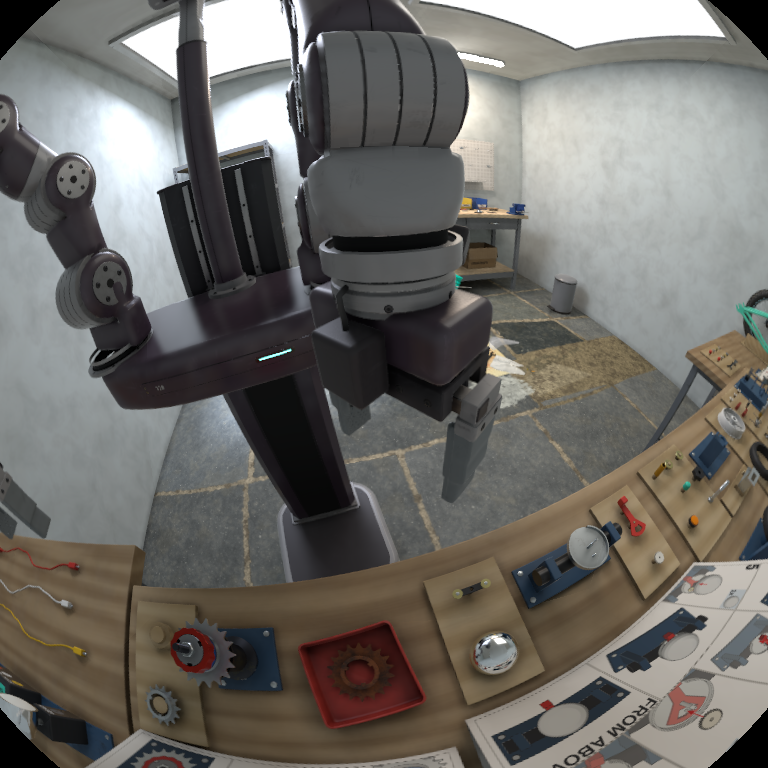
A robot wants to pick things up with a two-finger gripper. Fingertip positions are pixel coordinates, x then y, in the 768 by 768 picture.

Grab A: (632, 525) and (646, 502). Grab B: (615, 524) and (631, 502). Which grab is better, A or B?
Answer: B

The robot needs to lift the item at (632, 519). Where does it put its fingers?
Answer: [[614, 498], [642, 538]]

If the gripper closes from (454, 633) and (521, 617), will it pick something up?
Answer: No

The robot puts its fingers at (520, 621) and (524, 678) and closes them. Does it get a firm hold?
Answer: No

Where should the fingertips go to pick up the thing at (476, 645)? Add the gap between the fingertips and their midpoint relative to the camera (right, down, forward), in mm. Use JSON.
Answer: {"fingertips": [[492, 682], [493, 623]], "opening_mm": 77, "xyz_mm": [126, 310, 235]}

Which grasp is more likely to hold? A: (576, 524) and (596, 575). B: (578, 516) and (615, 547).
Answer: A

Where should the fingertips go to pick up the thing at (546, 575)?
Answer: [[561, 540], [601, 571]]

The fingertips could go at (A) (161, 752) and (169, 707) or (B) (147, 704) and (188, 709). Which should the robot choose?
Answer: B

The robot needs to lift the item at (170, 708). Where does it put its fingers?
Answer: [[160, 678], [174, 730]]

